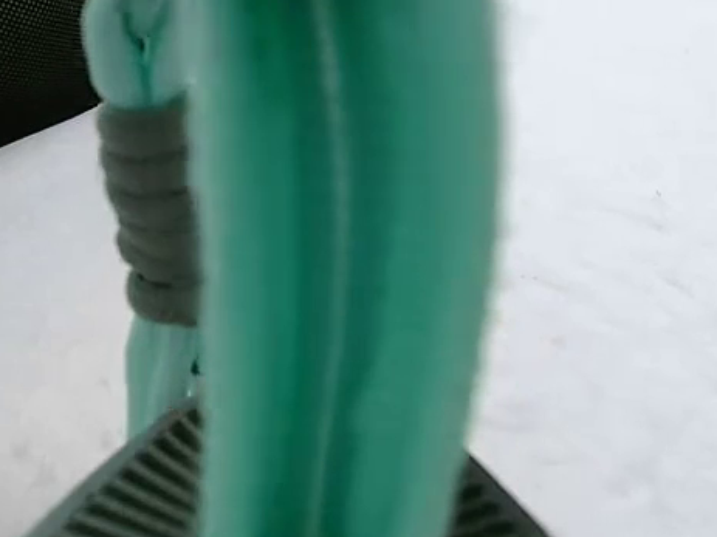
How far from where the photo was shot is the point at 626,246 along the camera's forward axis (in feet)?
1.009

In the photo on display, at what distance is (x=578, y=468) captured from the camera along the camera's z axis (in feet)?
0.811

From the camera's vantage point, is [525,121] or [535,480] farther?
[525,121]

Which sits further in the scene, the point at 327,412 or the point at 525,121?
the point at 525,121

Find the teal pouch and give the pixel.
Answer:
(338, 251)

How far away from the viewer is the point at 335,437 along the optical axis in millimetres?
83

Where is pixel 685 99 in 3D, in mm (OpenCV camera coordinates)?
(166, -86, 364)

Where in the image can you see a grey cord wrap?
[150,212]

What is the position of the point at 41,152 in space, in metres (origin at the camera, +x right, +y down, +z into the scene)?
(-0.199, -0.073, 0.426)

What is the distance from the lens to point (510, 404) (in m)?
0.268

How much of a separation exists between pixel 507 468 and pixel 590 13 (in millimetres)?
303

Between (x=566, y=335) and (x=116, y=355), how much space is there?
19.1 centimetres

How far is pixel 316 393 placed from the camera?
8.2 cm

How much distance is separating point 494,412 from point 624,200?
4.92 inches

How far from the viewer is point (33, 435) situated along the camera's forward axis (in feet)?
0.942

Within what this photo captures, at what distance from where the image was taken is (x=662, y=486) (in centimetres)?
23.9

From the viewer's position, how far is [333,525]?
0.084 meters

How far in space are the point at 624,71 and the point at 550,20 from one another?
0.230ft

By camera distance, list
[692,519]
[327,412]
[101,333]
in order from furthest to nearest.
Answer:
1. [101,333]
2. [692,519]
3. [327,412]
